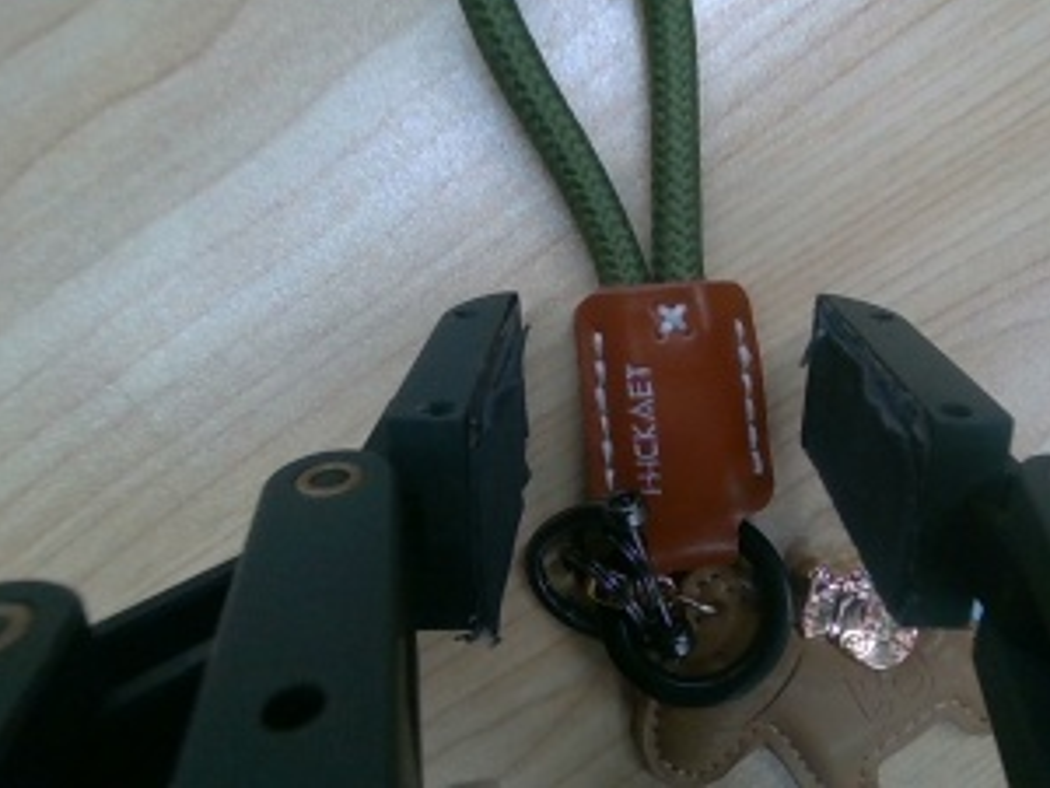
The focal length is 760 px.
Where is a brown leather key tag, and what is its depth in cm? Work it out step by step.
Location: (666, 344)
Edges: (664, 284), (686, 570)
Apparent size = sqrt((686 - 664)**2 + (570 - 284)**2) = 287 px
Physical size ~ 4.0 cm
Distance from the camera = focal length * physical size / apparent size = 760 * 4.0 / 287 = 10.6 cm
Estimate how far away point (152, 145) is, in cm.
10.7
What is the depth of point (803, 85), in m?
0.114
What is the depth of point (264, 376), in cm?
11.0
